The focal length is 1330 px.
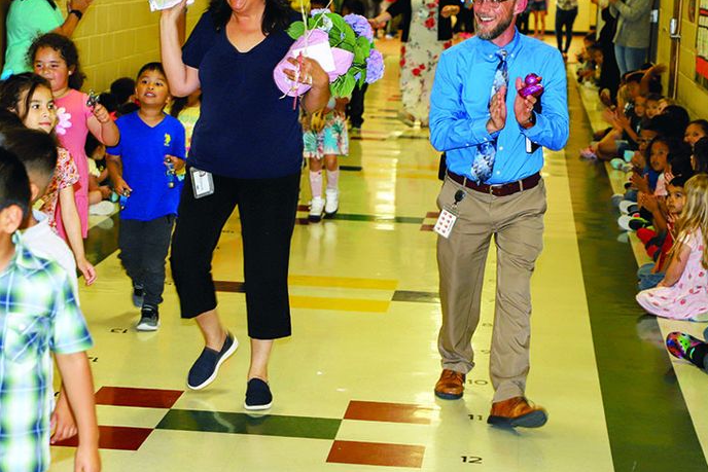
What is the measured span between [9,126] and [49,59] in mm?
1498

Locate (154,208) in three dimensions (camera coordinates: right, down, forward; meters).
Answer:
(-0.88, -0.12, 5.87)

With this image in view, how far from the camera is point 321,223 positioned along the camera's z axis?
852 centimetres

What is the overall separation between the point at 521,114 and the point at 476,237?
553 mm

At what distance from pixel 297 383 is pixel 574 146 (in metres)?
7.86

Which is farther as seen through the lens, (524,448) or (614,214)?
(614,214)

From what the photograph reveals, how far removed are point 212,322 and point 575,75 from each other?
1629cm

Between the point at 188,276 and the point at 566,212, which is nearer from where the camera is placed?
the point at 188,276

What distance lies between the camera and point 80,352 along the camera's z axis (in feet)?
8.57

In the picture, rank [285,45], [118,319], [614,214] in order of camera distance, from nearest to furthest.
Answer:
[285,45] → [118,319] → [614,214]

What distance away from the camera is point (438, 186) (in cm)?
1006

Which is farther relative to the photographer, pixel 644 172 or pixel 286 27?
pixel 644 172

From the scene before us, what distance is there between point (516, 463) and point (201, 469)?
1048 mm

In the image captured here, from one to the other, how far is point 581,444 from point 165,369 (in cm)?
169

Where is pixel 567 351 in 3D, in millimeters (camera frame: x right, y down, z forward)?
(925, 498, 5810)

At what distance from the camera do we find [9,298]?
2.54m

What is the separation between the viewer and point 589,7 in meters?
30.5

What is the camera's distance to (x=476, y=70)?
15.5 ft

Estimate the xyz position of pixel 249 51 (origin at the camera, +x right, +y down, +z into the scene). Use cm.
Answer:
(-36, -63, 456)

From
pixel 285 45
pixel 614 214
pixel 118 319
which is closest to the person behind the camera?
pixel 285 45

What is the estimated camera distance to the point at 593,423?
16.1ft

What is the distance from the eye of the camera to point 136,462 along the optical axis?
434 cm

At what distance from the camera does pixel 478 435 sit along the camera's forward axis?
4.73 metres
